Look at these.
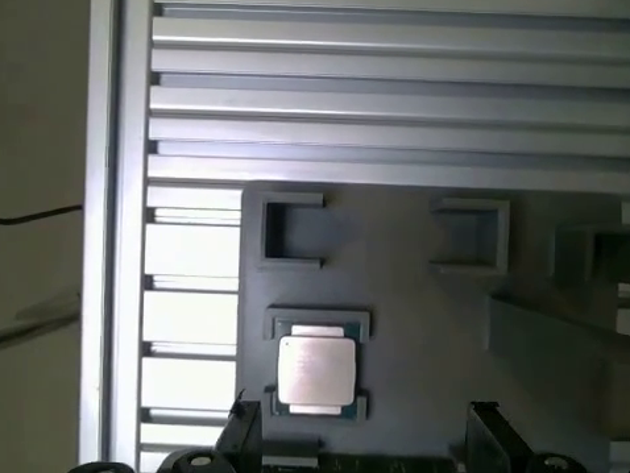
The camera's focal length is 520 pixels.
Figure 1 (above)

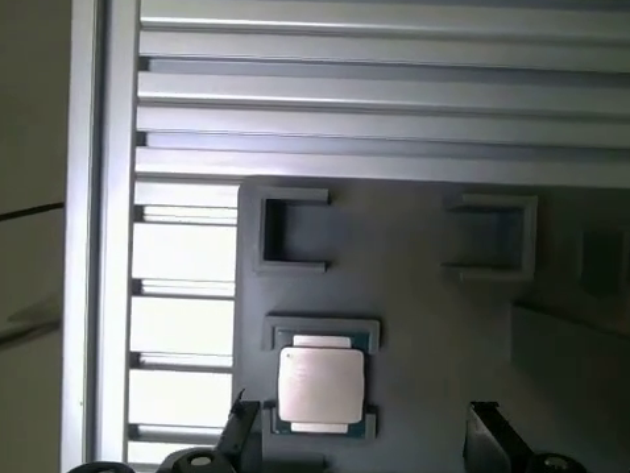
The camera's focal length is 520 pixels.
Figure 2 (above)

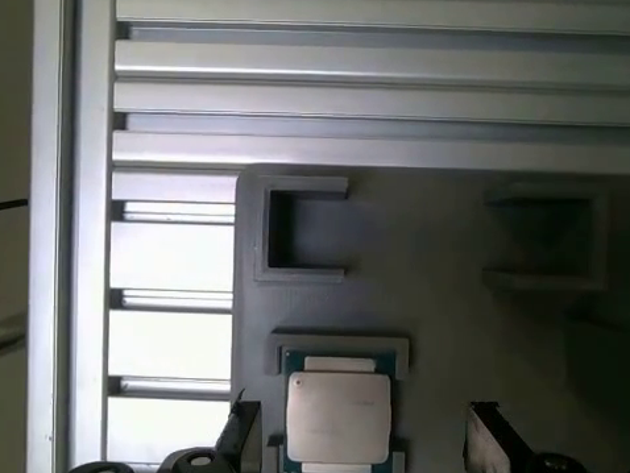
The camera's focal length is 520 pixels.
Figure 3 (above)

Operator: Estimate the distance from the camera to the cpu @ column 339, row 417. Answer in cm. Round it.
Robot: 21 centimetres
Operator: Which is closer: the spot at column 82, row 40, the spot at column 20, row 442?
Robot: The spot at column 82, row 40
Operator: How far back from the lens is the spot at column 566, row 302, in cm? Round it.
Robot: 22 centimetres
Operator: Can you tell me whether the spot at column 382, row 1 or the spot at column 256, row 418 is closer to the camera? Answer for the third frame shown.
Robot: The spot at column 256, row 418
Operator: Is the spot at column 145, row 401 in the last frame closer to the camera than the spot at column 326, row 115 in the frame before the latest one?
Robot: Yes
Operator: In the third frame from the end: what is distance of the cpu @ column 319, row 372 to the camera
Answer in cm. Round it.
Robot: 28 centimetres
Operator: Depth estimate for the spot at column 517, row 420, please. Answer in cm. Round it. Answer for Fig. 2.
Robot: 27 centimetres
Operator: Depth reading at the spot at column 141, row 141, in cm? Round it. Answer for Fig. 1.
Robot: 31 centimetres
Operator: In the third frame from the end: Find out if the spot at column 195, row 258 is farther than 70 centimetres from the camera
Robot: No
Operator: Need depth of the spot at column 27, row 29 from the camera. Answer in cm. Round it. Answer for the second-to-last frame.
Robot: 112 centimetres
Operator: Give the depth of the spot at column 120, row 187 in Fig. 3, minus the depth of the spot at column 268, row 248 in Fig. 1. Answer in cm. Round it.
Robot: -4 centimetres
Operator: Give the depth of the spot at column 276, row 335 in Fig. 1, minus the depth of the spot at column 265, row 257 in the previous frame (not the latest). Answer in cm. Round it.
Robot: 5 centimetres
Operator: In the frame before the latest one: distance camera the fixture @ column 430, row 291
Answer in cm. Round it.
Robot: 27 centimetres
